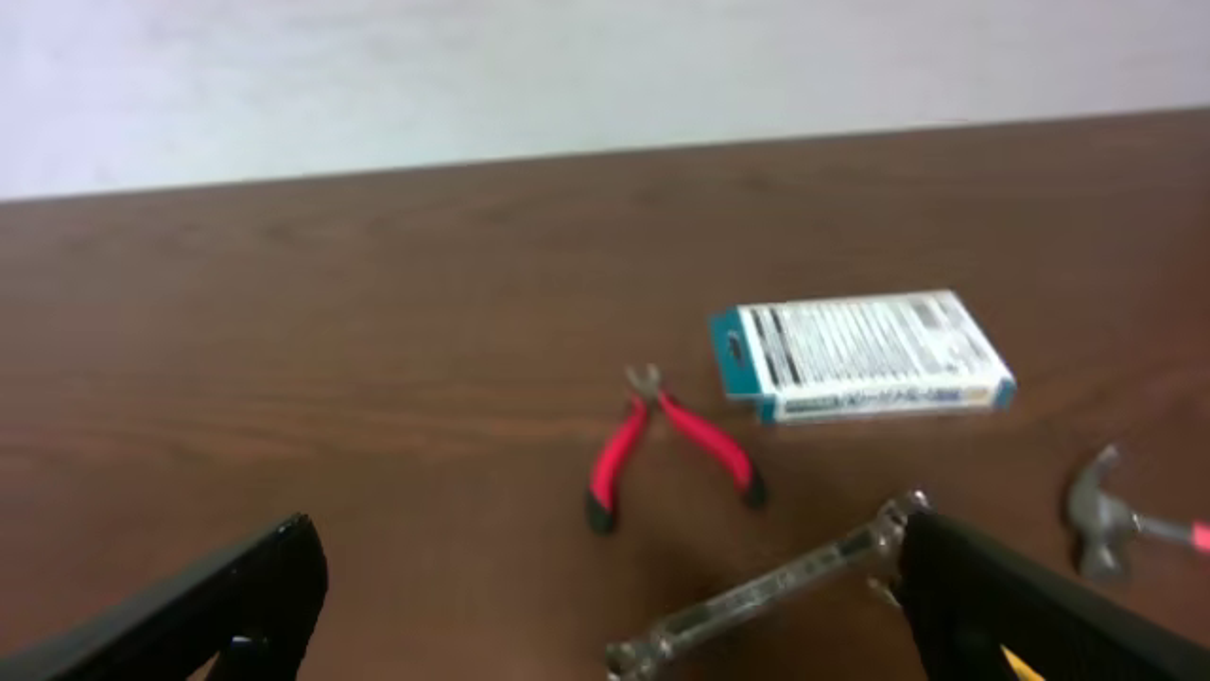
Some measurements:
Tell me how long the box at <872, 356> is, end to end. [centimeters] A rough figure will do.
15
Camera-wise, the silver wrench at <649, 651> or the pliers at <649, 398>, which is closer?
silver wrench
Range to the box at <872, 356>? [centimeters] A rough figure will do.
33
